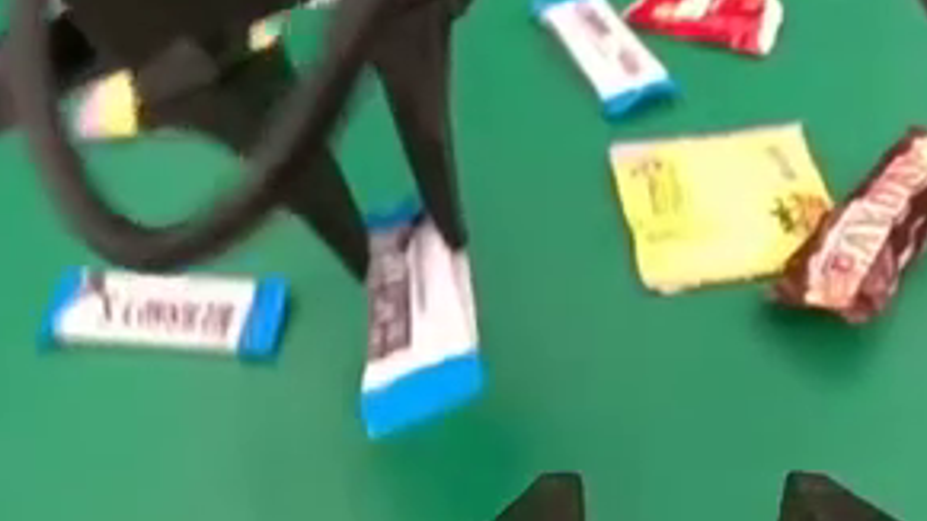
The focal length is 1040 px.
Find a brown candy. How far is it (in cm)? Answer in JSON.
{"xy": [842, 276], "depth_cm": 34.4}
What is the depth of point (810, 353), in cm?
35.1
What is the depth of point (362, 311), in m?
0.380
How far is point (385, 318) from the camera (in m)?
0.286
